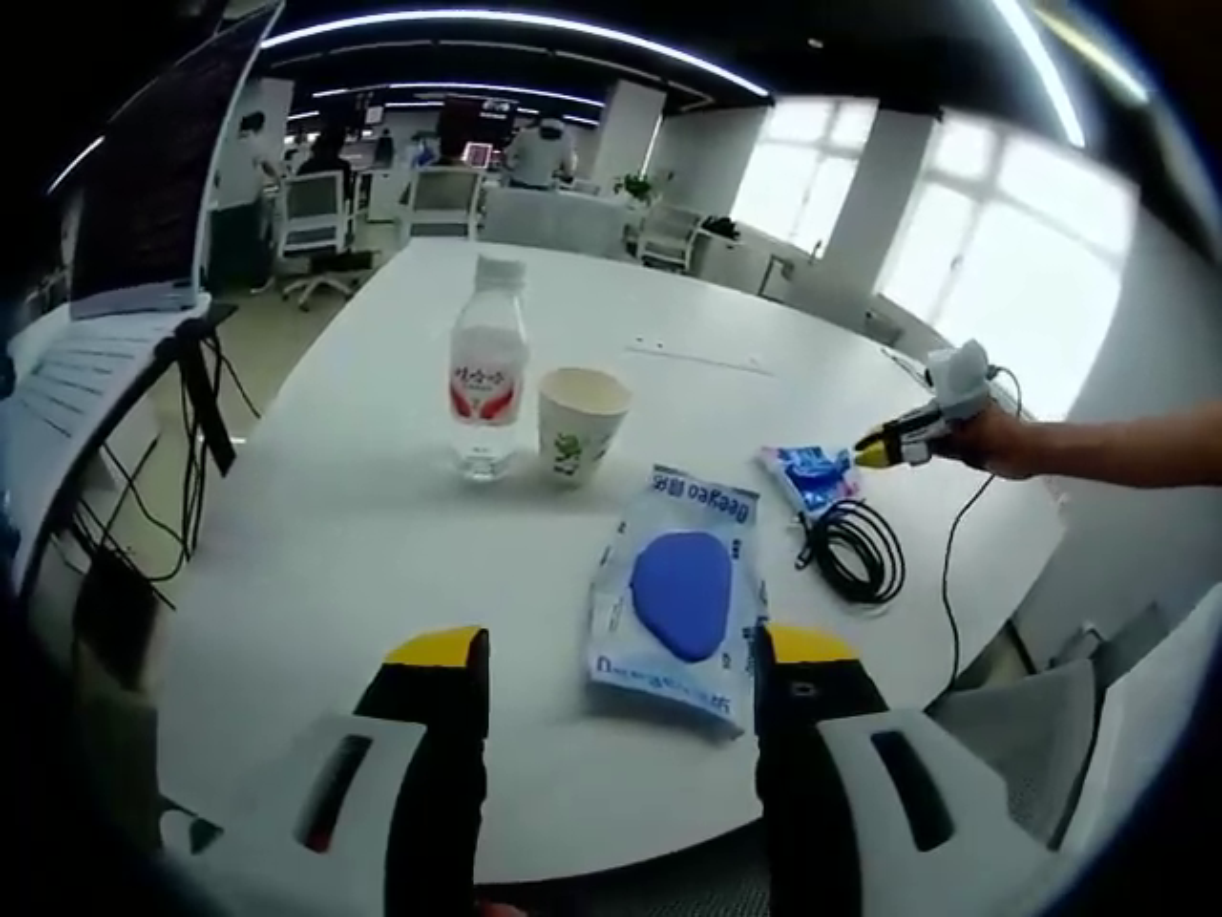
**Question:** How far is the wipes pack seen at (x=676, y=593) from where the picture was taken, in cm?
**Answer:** 26.6 centimetres

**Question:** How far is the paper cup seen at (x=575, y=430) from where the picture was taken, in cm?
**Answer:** 29.5 centimetres

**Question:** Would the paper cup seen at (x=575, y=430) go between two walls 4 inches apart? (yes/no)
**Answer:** yes

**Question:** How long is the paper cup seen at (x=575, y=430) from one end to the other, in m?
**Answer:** 0.093 metres

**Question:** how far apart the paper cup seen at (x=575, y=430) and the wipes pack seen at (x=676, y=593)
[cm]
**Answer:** 13.7 centimetres

